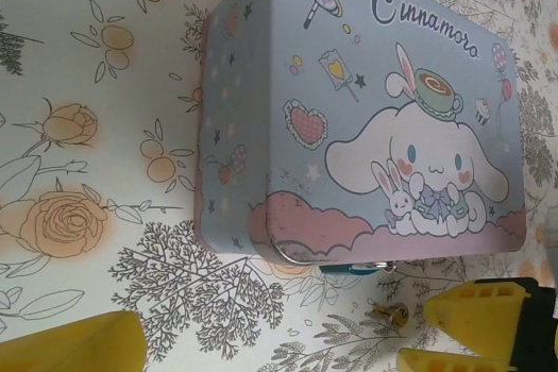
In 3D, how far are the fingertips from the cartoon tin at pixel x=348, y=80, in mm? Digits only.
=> 103
